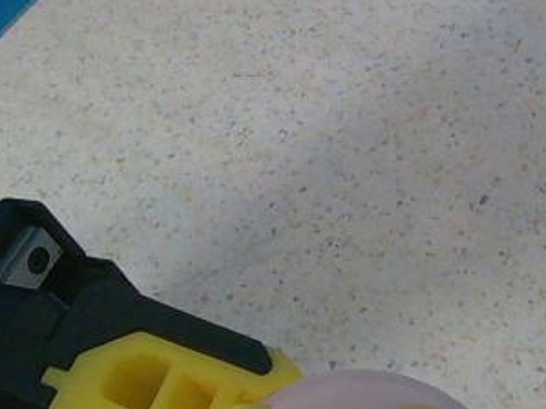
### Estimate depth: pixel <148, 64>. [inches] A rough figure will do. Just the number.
19

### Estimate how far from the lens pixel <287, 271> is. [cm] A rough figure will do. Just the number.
36

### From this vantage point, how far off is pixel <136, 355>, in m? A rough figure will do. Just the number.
0.13

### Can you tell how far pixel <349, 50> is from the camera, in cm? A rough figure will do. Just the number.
42

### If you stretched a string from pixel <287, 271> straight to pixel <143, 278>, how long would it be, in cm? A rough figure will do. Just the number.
8

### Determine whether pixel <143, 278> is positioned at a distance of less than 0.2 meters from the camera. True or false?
False.

